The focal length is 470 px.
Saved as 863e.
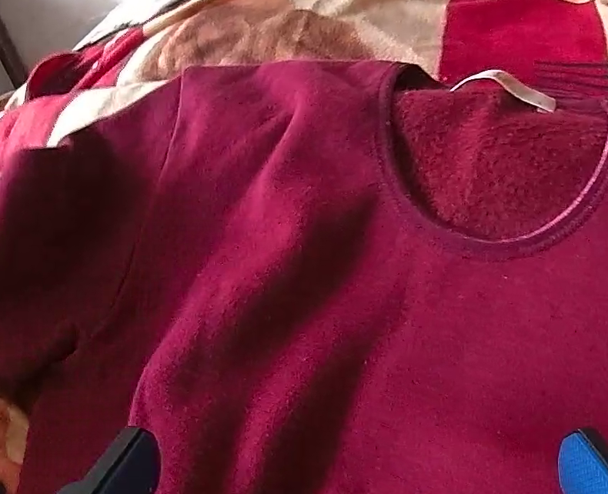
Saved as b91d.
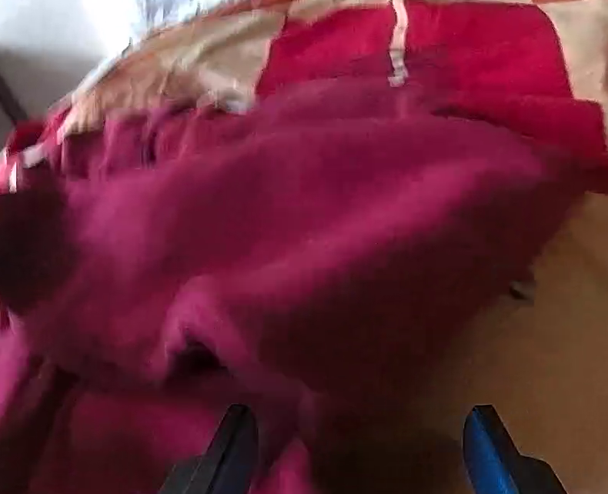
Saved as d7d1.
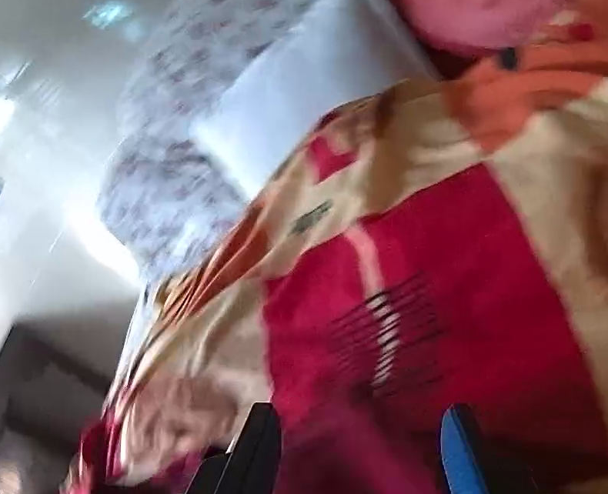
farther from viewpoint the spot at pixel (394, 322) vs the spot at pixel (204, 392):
spot at pixel (204, 392)
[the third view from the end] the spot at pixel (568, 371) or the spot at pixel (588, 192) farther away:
spot at pixel (588, 192)
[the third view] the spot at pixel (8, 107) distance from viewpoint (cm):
121.8
